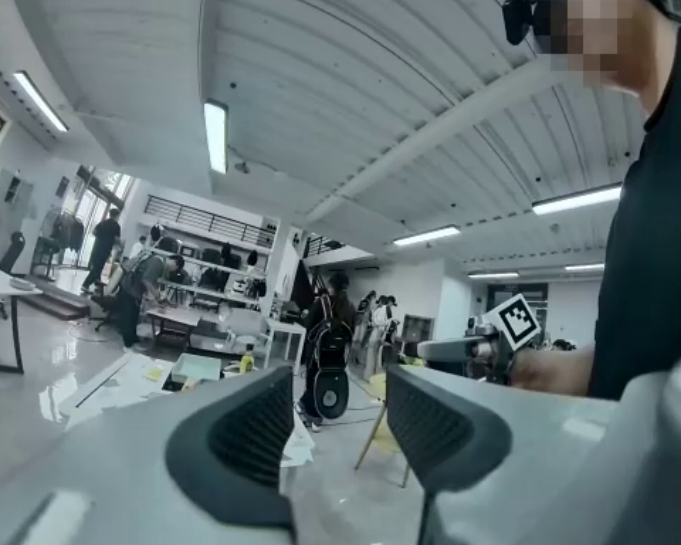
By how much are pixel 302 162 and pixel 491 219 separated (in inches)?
113.25

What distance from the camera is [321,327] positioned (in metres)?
1.958

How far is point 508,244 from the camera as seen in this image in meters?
3.539

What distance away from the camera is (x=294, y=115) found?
1762 millimetres

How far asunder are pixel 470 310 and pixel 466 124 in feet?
16.342

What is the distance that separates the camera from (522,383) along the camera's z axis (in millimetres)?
238

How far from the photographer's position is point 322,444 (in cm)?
160.1

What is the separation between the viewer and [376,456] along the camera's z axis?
1537 mm

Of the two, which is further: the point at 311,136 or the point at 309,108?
the point at 311,136

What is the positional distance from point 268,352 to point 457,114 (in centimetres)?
345.3

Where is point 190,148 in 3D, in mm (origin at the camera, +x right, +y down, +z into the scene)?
(-2100, -1731, 2380)

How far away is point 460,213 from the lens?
295.6cm

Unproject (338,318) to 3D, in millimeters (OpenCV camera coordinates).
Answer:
(-20, 442, 2029)

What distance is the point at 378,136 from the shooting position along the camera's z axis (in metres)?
1.886

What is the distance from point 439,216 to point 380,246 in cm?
190.0

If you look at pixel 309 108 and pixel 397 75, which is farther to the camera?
pixel 309 108
